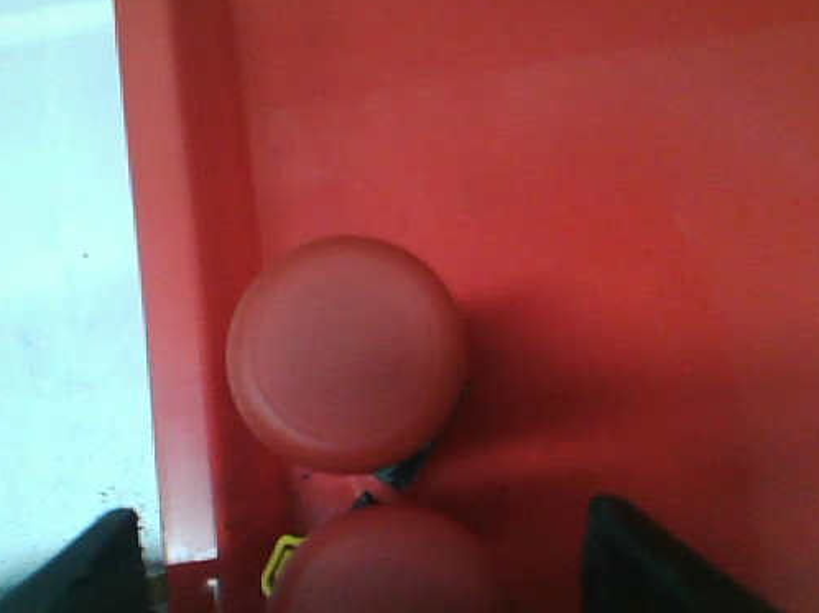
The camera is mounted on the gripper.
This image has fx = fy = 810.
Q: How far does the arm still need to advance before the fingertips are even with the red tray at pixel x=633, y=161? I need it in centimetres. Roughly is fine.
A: ~11 cm
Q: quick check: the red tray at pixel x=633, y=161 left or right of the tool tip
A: right
